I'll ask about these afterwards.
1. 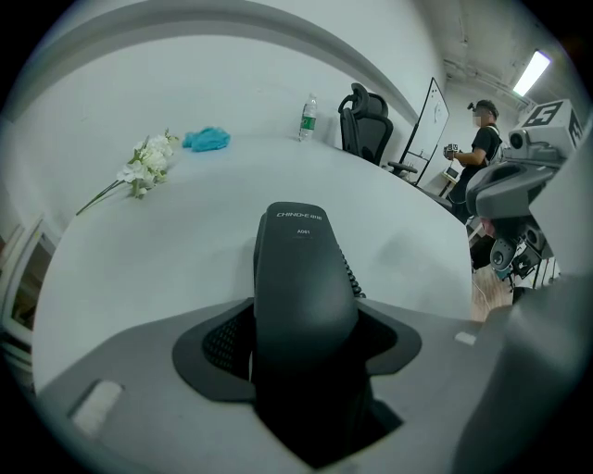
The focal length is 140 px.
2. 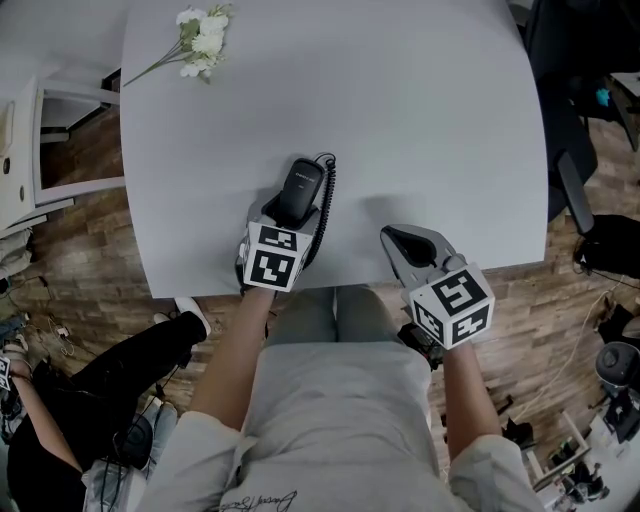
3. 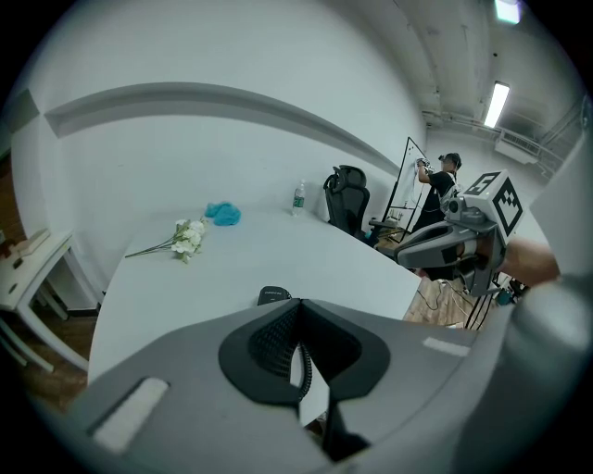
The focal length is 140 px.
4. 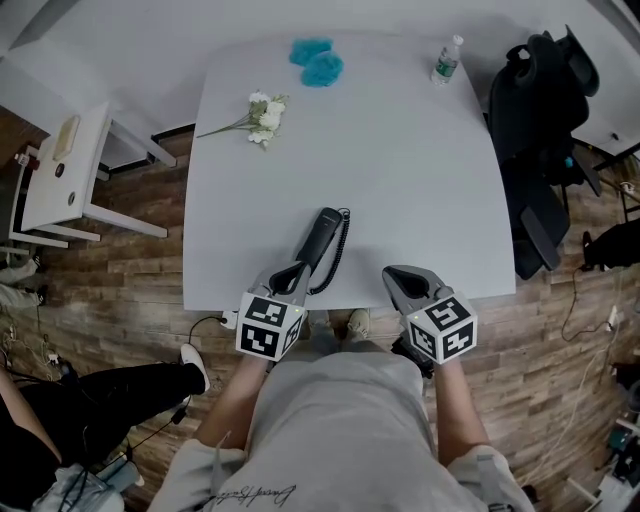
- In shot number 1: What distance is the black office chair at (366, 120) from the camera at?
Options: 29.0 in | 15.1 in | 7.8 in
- 29.0 in
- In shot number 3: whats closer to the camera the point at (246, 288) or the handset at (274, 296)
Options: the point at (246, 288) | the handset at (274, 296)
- the handset at (274, 296)
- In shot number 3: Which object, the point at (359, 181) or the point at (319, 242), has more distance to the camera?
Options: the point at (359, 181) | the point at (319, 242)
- the point at (359, 181)
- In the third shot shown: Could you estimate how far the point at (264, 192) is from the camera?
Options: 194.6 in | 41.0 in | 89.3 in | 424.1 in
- 41.0 in
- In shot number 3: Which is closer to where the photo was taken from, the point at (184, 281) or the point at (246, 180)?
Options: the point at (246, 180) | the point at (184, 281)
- the point at (184, 281)
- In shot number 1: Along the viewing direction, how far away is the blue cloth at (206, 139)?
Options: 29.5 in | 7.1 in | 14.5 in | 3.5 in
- 14.5 in
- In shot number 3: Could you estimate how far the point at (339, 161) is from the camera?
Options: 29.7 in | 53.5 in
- 53.5 in
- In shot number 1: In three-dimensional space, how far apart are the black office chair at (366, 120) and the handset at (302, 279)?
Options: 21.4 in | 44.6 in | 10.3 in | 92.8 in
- 44.6 in
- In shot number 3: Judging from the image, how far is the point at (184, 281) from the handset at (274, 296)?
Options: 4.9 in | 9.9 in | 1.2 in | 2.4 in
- 9.9 in
